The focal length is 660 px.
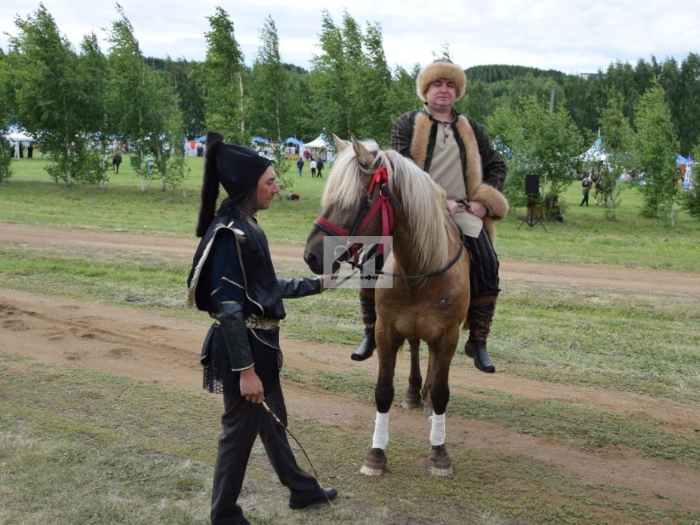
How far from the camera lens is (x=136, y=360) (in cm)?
757

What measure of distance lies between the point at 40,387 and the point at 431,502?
413 cm

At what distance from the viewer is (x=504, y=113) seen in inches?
1050

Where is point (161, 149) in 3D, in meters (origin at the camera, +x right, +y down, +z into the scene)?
(-8.44, -5.07, 29.85)

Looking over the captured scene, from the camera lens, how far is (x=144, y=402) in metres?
6.32

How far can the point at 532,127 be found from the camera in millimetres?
23750

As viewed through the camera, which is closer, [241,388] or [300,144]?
[241,388]

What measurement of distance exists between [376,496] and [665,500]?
6.91 ft

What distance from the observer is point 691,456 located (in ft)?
17.9

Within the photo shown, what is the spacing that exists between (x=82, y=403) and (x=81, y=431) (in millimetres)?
735

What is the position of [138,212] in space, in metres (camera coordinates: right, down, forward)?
(-7.42, -1.76, 23.40)

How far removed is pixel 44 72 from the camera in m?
28.9

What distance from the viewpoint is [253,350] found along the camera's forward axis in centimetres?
410

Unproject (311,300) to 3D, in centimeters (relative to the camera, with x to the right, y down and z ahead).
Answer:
(-62, 62, 1066)

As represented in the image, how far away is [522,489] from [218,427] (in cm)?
262

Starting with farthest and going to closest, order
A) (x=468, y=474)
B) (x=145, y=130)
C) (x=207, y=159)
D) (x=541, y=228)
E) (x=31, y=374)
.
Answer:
(x=145, y=130) → (x=541, y=228) → (x=31, y=374) → (x=468, y=474) → (x=207, y=159)

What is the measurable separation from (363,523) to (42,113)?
29.8 meters

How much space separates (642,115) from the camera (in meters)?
25.9

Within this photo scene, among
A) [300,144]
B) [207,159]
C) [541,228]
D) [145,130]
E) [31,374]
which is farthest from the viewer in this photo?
[300,144]

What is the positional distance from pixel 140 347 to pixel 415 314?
4378 mm

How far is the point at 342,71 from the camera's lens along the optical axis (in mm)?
26631

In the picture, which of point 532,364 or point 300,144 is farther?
point 300,144

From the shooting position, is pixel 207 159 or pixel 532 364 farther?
pixel 532 364
